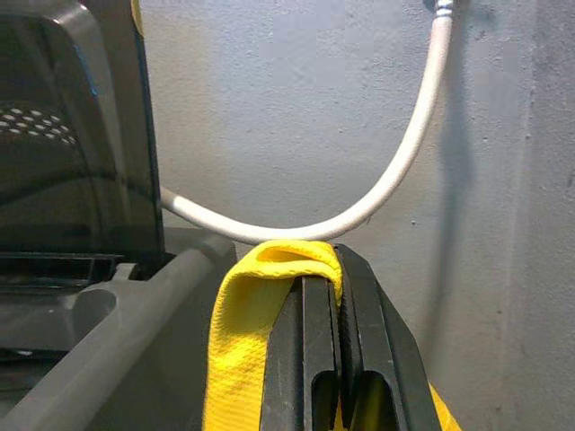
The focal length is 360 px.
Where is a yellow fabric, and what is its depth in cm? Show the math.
Location: (254, 289)
Edge pixels: (204, 411), (313, 242)
Span in the image = sqrt((313 - 204)^2 + (411 - 242)^2) = 201 px
True span ≈ 5.0 cm
Depth = focal length * true span / span in the image = 360 * 5.0 / 201 = 9.0 cm
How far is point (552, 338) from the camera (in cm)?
40.3
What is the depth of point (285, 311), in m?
0.081
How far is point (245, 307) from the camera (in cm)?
9.0
